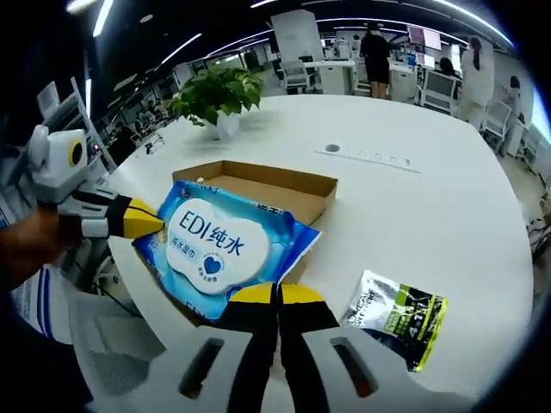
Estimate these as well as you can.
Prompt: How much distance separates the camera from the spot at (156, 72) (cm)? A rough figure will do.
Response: About 407 cm

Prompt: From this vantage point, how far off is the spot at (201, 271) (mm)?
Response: About 131 mm

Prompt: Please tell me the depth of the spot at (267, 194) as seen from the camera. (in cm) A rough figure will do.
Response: About 36 cm

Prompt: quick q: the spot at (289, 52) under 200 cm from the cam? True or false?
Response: False

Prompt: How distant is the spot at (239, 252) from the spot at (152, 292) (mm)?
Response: About 312 mm

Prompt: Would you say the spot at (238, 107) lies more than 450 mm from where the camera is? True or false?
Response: True

